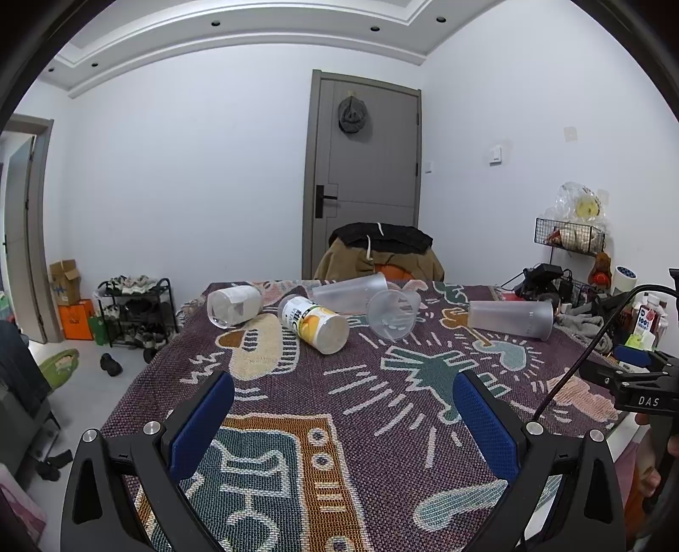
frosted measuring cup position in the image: (x=393, y=315)
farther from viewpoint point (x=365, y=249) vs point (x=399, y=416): Point (x=365, y=249).
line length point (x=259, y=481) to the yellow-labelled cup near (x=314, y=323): 0.237 m.
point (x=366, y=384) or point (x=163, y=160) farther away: Point (x=163, y=160).
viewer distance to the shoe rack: 1.463 m.
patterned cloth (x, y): (x=382, y=424)
